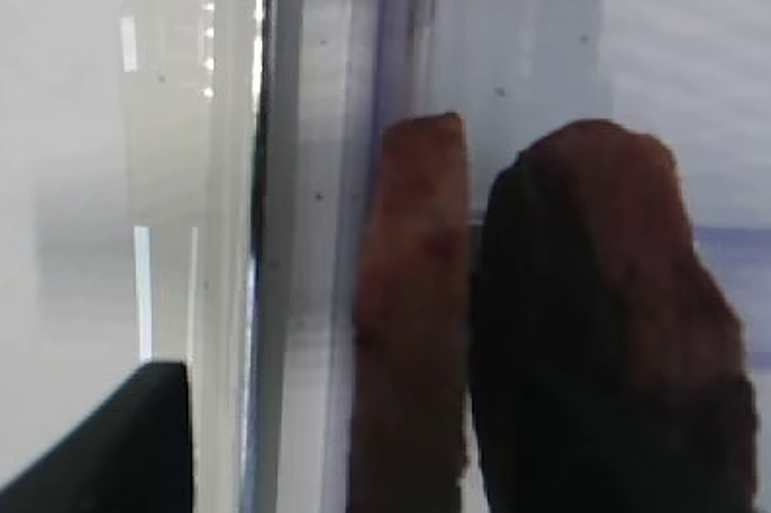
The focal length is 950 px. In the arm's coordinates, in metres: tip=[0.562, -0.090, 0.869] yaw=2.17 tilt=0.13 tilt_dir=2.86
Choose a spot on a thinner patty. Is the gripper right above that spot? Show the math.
Thinner patty: pixel (401, 414)
Going straight down, the gripper lands at: (351, 413)
Offset right in the image ≈ 0.006 m
Offset up in the image ≈ 0.000 m
Image right, in the arm's axes = (cos(yaw), sin(yaw)) = (cos(2.17), sin(2.17)) = (-0.564, 0.826)
Image up, in the arm's axes = (-sin(yaw), cos(yaw)) = (-0.826, -0.564)
Move = offset right × image right + offset up × image up = 0.006 × (-0.564, 0.826) + 0.000 × (-0.826, -0.564) = (-0.003, 0.005) m
Target = tip + move = (0.562, -0.090) + (-0.003, 0.005) = (0.559, -0.085) m
Distance to move = √((-0.003)² + 0.005²) = 0.006 m
Lined up (within 0.02 m)? 0.006 < 0.02, so yes
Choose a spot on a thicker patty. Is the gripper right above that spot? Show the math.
Thicker patty: pixel (604, 261)
Going straight down, the gripper lands at: (351, 413)
Offset right in the image ≈ 0.034 m
Offset up in the image ≈ 0.019 m
Image right, in the arm's axes = (cos(yaw), sin(yaw)) = (cos(2.17), sin(2.17)) = (-0.564, 0.826)
Image up, in the arm's axes = (-sin(yaw), cos(yaw)) = (-0.826, -0.564)
Move = offset right × image right + offset up × image up = 0.034 × (-0.564, 0.826) + 0.019 × (-0.826, -0.564) = (-0.035, 0.017) m
Target = tip + move = (0.562, -0.090) + (-0.035, 0.017) = (0.527, -0.073) m
Distance to move = √((-0.035)² + 0.017²) = 0.039 m
Lined up (within 0.02 m)? 0.039 ≥ 0.02, so no
